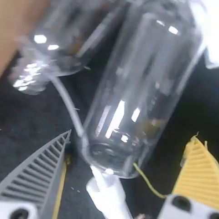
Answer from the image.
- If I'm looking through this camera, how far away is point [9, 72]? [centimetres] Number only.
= 14.4
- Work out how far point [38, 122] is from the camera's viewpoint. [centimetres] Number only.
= 15.2
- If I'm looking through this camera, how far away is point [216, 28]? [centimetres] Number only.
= 12.5
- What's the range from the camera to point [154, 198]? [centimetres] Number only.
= 16.1
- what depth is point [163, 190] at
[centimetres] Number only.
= 15.8
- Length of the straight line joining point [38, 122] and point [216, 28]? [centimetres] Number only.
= 13.1
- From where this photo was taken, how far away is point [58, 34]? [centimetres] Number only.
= 10.6
